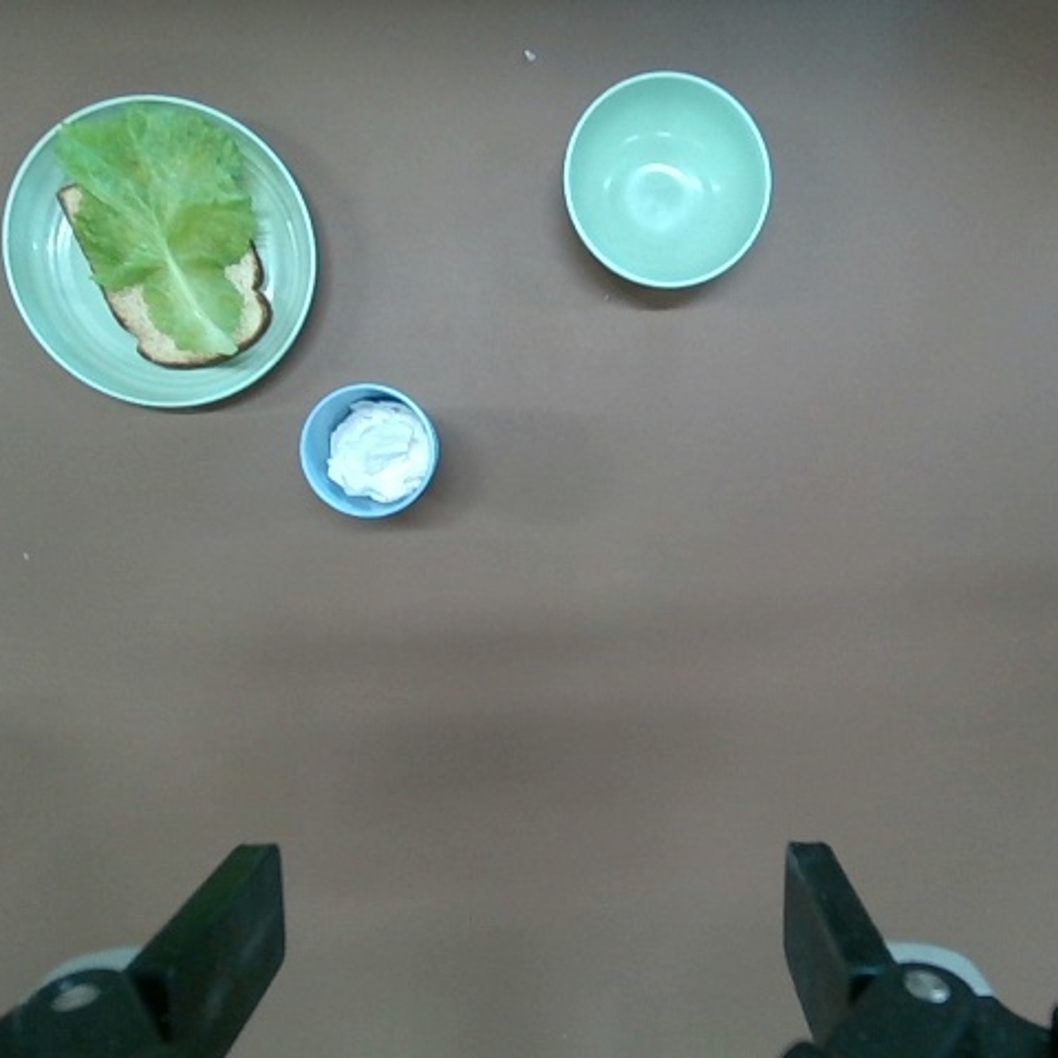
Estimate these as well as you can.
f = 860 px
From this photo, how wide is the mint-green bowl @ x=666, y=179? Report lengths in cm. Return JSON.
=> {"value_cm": 13.4}
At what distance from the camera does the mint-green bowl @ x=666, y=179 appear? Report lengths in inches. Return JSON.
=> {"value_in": 23.1}
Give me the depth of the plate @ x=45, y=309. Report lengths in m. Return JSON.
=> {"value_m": 0.562}
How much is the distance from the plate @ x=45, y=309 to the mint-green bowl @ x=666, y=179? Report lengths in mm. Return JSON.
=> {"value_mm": 426}
